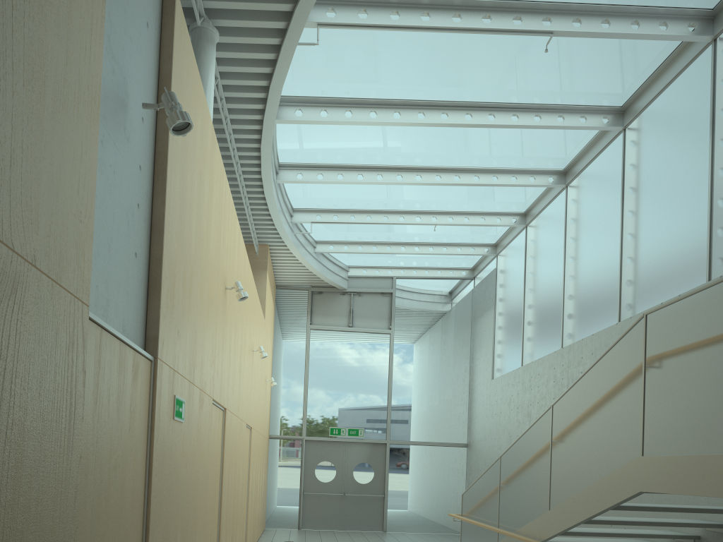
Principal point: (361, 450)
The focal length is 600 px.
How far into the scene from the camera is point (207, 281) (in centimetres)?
473

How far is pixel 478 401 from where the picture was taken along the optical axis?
536 inches

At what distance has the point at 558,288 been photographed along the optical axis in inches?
376

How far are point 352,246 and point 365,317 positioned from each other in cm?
210

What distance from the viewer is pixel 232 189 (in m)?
8.62

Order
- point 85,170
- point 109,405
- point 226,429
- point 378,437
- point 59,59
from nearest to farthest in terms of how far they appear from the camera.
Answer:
point 59,59 → point 85,170 → point 109,405 → point 226,429 → point 378,437

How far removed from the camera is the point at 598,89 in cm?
720

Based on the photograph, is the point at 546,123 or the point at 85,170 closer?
the point at 85,170

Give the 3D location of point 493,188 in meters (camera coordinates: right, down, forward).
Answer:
(2.19, -4.35, 9.96)

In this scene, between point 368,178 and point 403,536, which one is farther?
point 403,536

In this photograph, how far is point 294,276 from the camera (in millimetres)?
13210

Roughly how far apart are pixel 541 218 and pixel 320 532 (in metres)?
7.77

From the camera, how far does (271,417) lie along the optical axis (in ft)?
45.8

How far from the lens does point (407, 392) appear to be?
1427 cm

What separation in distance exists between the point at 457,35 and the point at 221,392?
4409 mm

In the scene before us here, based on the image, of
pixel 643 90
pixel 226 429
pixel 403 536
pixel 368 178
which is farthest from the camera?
pixel 403 536

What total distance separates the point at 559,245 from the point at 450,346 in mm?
4988

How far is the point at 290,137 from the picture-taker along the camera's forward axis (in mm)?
8158

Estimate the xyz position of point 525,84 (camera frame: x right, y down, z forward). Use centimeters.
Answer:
(193, -431, 706)

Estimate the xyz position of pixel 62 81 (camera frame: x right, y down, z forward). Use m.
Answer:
(-0.95, -1.17, 1.90)

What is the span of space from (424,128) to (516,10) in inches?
89.6

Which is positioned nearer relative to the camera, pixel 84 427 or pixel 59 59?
pixel 59 59

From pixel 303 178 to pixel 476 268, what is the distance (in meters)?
6.36
